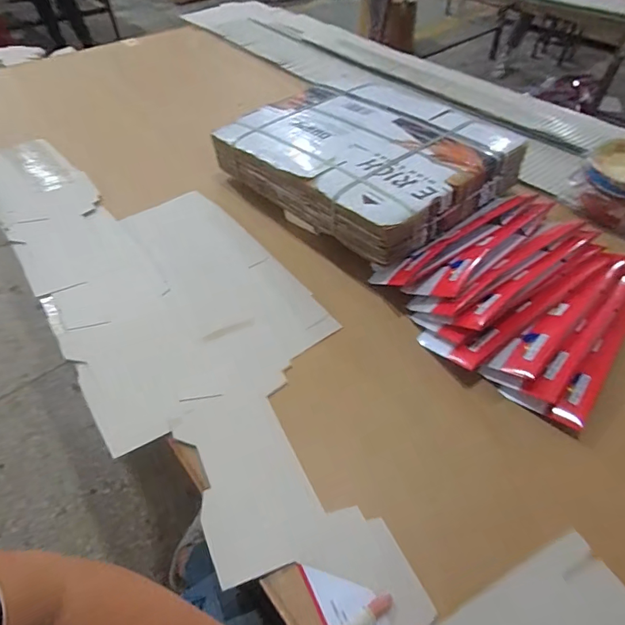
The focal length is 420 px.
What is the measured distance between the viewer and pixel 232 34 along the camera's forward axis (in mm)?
1685

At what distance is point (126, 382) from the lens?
0.613 m

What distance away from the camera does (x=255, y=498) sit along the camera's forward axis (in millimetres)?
499

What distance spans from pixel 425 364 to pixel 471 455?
5.82 inches

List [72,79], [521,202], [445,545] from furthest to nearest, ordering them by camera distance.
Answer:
[72,79]
[521,202]
[445,545]

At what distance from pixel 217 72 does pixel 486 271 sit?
123.0cm

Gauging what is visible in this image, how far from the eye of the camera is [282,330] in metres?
0.677

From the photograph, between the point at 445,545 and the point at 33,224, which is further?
the point at 33,224

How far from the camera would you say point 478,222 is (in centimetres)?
73.5

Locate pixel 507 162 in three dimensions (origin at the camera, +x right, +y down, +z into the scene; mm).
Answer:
(374, -289, 807)

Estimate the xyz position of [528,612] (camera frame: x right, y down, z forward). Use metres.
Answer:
(0.227, 0.316, 0.444)

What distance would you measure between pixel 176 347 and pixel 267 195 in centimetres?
39.0

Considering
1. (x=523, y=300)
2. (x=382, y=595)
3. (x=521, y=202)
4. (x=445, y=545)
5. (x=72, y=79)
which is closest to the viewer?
(x=382, y=595)

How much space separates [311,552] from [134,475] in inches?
36.68

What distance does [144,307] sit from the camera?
0.705 metres

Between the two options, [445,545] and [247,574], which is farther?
[445,545]

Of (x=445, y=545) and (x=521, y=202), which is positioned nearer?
(x=445, y=545)

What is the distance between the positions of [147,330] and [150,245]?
0.685 feet

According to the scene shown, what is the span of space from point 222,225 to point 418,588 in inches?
26.74

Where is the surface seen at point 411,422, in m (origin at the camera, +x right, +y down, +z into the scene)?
(0.152, 0.168, 0.645)

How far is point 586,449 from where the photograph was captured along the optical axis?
53.4 cm

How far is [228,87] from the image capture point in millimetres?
1423

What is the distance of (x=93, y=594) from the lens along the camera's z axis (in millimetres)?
321
